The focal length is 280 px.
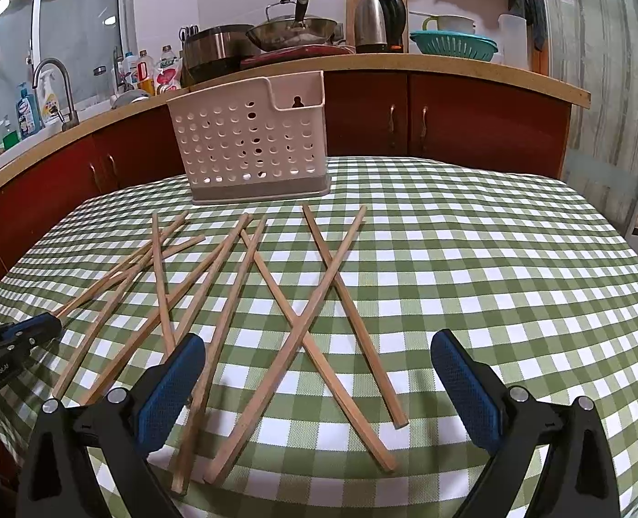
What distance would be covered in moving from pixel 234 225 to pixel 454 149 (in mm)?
502

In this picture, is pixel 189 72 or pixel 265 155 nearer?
pixel 265 155

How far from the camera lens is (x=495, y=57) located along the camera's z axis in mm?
575

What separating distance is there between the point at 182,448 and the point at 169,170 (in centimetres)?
90.6

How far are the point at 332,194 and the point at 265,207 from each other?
0.078 metres

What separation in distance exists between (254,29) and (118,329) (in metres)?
0.991

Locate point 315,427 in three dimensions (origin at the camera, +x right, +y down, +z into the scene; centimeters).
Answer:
(-0.2, 8.1, 11.7)

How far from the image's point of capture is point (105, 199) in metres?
0.446

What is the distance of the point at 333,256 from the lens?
0.227m

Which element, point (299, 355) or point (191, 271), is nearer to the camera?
point (299, 355)

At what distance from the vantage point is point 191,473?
0.095 metres

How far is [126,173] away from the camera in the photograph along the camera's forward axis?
65.8 centimetres

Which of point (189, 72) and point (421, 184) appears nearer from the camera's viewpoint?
point (421, 184)

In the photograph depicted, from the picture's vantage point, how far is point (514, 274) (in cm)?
18.6

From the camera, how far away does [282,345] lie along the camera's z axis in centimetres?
16.0

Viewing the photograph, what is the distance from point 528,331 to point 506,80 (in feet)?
1.666

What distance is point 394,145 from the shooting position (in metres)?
0.596

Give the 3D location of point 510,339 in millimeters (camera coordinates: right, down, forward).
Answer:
(120, 50, 140)

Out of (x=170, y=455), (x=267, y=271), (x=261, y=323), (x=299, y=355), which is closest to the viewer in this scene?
(x=170, y=455)

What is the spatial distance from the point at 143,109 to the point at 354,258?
825mm

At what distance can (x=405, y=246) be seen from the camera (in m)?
0.230

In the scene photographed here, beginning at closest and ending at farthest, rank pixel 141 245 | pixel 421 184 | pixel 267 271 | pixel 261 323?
pixel 261 323, pixel 267 271, pixel 141 245, pixel 421 184

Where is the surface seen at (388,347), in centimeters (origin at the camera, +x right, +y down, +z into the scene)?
(4.0, 5.1, 15.2)
